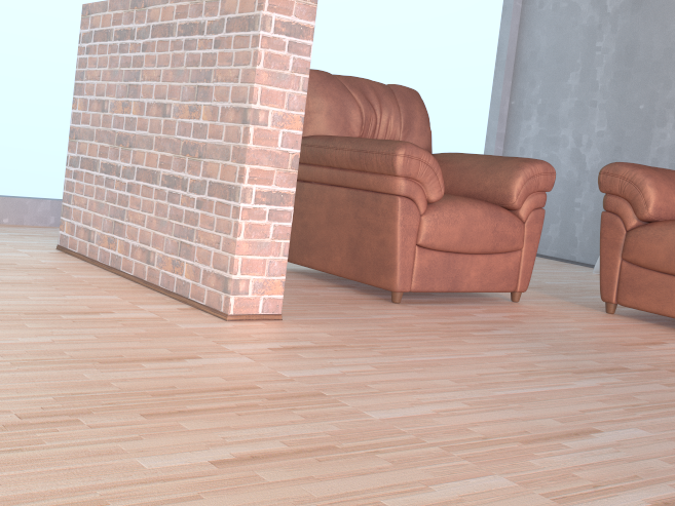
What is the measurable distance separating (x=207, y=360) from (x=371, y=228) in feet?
4.70

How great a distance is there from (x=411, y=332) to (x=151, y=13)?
1.48 meters

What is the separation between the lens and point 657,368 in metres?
2.91

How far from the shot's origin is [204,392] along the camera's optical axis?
1.98m

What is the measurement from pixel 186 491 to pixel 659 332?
106 inches

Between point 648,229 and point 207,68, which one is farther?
point 648,229

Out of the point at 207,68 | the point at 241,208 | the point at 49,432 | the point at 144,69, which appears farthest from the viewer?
the point at 144,69

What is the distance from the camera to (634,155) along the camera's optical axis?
5894mm

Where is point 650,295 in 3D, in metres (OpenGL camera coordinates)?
(1.28, -0.17, -3.83)

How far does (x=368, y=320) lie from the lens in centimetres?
311

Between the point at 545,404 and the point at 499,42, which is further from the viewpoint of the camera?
the point at 499,42

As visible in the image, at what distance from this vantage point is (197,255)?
2.95 metres

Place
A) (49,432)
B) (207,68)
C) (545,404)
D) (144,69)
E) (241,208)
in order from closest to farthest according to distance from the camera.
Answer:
1. (49,432)
2. (545,404)
3. (241,208)
4. (207,68)
5. (144,69)

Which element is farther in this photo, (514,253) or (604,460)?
(514,253)

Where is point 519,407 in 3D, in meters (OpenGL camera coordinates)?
(0.43, -0.36, -2.21)

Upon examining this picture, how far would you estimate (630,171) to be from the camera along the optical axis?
391 cm

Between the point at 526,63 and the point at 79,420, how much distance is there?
5483 millimetres

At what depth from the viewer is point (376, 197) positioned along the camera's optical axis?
3533 mm

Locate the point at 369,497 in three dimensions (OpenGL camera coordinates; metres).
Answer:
(0.05, -0.39, -1.51)

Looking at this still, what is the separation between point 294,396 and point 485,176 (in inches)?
85.5

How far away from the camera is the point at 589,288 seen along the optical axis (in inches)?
192

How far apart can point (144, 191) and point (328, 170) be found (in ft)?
2.70

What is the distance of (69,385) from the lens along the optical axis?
1.90 m
